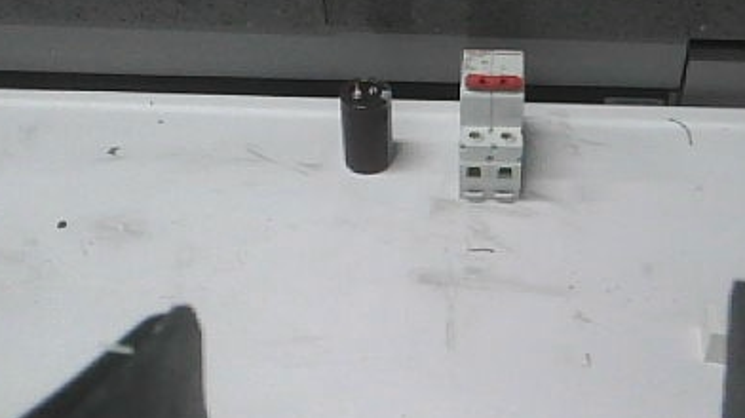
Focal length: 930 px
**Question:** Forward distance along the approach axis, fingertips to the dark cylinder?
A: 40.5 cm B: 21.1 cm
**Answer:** A: 40.5 cm

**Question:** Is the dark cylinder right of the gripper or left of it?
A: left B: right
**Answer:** A: left

